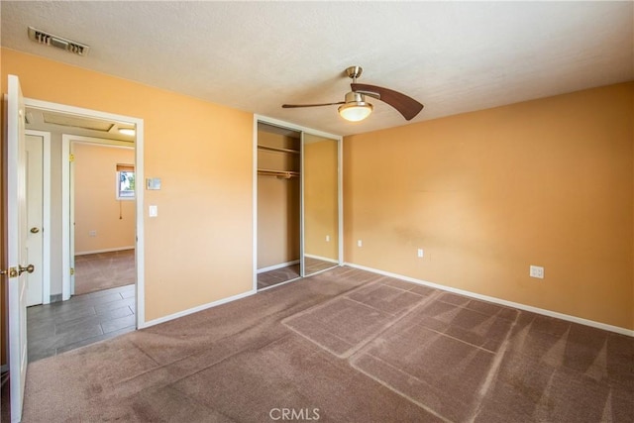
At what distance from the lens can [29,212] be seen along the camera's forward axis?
11.0ft

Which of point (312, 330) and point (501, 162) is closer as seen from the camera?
point (312, 330)

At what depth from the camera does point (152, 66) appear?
7.85 ft

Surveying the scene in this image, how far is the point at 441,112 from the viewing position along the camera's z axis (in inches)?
144

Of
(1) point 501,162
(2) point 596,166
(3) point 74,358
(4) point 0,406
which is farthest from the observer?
(1) point 501,162

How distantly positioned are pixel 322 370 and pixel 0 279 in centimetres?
260

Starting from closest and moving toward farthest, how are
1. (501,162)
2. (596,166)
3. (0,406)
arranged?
(0,406) < (596,166) < (501,162)

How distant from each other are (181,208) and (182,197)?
126mm

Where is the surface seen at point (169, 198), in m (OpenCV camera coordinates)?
(-1.64, -0.14, 3.01)

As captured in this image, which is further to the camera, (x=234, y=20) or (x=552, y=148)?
(x=552, y=148)

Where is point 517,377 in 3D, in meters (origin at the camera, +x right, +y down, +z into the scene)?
(1.55, 1.29, 2.09)

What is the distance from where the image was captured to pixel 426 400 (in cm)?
186

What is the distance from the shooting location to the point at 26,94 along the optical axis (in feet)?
7.19

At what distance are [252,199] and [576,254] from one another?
3892 mm

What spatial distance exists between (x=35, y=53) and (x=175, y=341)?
2704 millimetres

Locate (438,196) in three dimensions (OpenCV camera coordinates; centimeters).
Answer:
(179, -22, 398)

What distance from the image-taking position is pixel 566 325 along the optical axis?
291 centimetres

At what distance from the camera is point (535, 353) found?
241 centimetres

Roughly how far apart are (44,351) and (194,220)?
1708 mm

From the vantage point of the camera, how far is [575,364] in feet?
7.39

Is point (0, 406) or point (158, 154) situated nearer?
point (0, 406)

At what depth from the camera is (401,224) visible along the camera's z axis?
174 inches

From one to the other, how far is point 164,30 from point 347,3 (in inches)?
49.4
